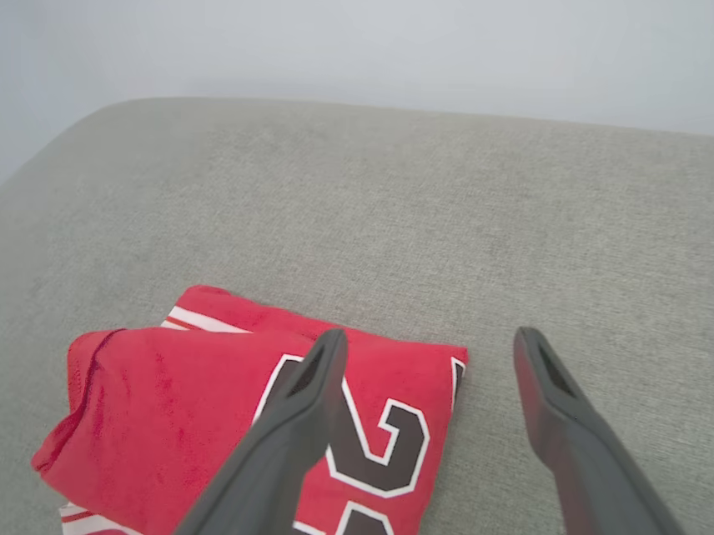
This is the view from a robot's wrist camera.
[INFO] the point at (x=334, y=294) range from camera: 29.1 cm.
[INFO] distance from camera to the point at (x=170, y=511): 21.4 cm.
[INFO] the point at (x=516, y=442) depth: 20.4 cm.
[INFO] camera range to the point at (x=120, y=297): 35.5 cm.
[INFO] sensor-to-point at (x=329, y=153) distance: 39.9 cm.
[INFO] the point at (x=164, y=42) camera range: 75.4 cm.
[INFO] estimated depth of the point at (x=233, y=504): 6.5 cm.
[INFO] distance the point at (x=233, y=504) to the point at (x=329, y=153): 36.4 cm.
